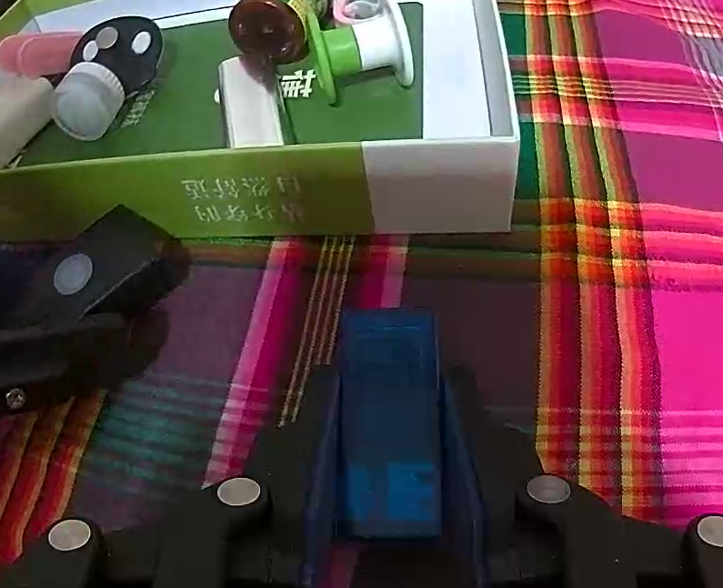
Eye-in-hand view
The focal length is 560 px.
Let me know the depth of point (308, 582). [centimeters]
around 7.1 centimeters

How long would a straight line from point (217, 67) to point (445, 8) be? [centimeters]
around 10.0 centimeters

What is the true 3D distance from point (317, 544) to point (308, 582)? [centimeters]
around 0.8 centimeters

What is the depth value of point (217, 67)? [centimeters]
around 21.1 centimeters

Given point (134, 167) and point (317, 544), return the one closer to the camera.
point (317, 544)

